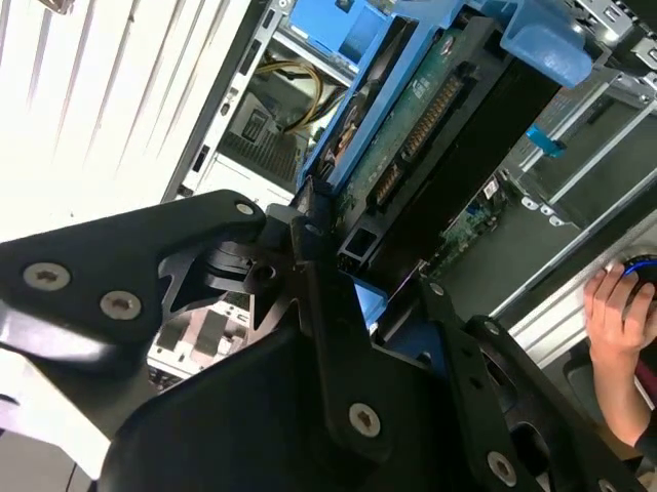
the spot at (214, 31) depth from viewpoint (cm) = 44
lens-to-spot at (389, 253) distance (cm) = 12
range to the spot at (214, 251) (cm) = 10
